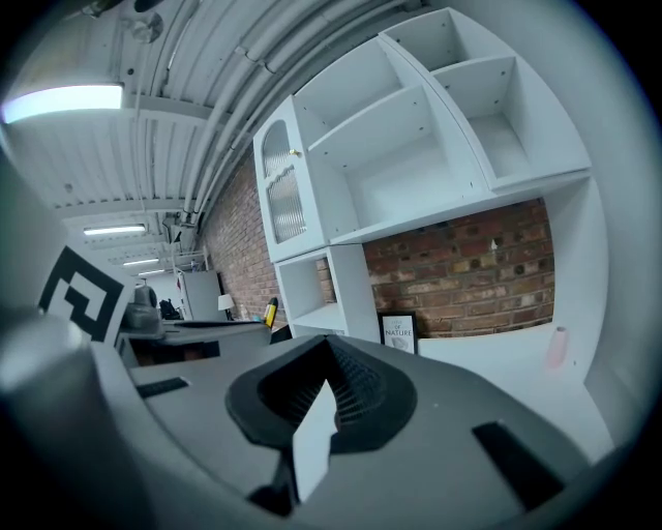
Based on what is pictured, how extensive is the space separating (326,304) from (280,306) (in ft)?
1.961

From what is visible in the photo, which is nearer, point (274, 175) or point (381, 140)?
point (381, 140)

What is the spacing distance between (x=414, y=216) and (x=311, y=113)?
64.2 cm

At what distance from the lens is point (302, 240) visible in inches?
19.13

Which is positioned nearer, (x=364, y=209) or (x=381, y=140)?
(x=381, y=140)

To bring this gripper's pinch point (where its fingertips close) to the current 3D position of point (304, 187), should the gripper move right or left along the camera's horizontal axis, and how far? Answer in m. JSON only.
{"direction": "left", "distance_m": 0.070}

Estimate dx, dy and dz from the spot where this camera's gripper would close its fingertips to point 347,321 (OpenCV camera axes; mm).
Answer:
(59, 137, 337)

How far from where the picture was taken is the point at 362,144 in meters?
0.454

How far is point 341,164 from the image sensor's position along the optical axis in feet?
1.826

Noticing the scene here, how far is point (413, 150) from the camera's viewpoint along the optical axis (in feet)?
1.504

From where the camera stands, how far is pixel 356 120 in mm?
347

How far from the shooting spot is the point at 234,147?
117.4cm

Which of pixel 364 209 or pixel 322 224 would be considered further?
pixel 364 209

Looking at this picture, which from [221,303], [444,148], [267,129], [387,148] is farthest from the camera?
[221,303]

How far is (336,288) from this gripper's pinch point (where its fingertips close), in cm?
34.3

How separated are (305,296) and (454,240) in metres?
0.645

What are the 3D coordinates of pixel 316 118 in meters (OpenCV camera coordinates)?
(-0.060, -0.614, 0.548)

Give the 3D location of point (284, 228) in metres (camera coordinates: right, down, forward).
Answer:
(-0.162, -0.108, 0.549)

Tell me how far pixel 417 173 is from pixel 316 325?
2.125ft

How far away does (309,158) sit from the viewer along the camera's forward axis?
455 millimetres

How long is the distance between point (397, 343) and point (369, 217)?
522 millimetres

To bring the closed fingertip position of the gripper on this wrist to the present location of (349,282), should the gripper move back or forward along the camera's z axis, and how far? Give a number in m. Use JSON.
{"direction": "forward", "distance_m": 0.384}

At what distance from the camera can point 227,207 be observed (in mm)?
1666

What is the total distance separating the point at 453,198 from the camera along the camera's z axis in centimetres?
41.2

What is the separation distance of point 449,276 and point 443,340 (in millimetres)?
238

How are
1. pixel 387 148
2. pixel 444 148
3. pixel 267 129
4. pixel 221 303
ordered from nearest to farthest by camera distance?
pixel 444 148 → pixel 387 148 → pixel 267 129 → pixel 221 303

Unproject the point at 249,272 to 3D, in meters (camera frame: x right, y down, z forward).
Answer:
(-0.793, 0.148, 1.444)
